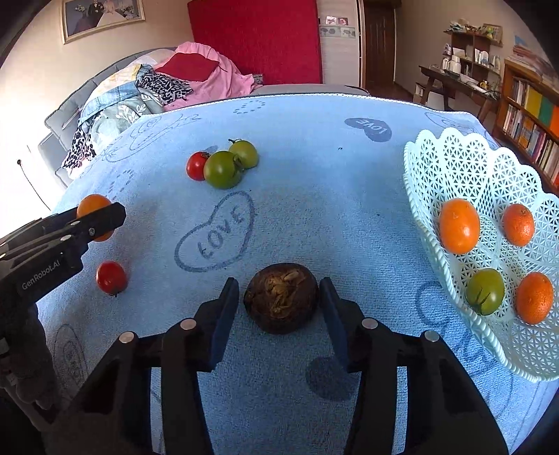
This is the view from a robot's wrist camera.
more distant: the small red tomato at (195, 165) or the dark brown round fruit	The small red tomato.
the pale lattice basket distance from lens	5 in.
